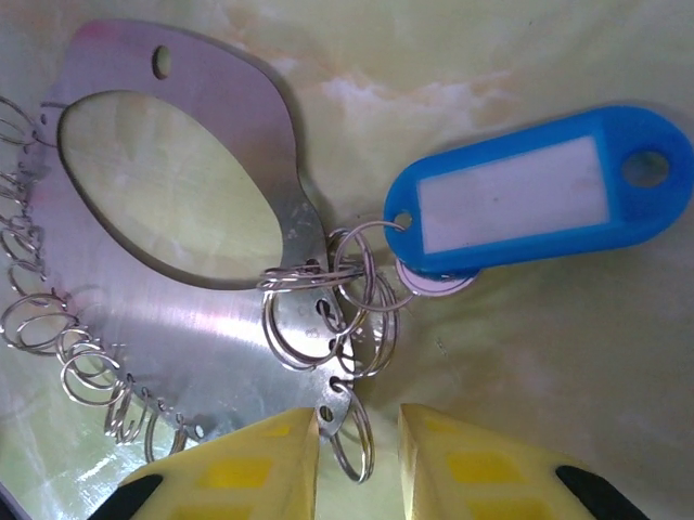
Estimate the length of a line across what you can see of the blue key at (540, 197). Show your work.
True size ≈ 2.2 cm
Opposite edges: (523, 129), (556, 256)
Size in pixels = sqrt((556 - 523)^2 + (256 - 129)^2) = 131 px
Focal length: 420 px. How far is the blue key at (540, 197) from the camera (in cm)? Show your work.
Distance = focal length * true size / size in pixels = 420 * 2.2 / 131 = 7.1 cm
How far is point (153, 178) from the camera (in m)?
0.132
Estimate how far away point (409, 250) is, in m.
0.082
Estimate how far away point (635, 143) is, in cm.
6.3
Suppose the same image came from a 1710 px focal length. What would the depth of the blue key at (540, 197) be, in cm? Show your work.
Distance = focal length * true size / size in pixels = 1710 * 2.2 / 131 = 28.7 cm
